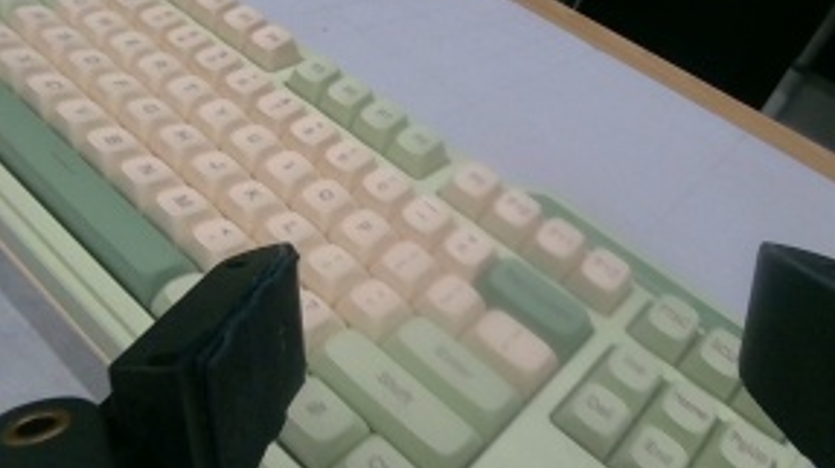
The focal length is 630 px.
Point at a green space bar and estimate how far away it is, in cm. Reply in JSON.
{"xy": [120, 239], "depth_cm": 18.0}
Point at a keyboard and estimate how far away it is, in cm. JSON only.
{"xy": [530, 460], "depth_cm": 16.8}
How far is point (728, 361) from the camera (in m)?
0.194
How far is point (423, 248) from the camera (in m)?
0.209
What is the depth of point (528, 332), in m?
0.189
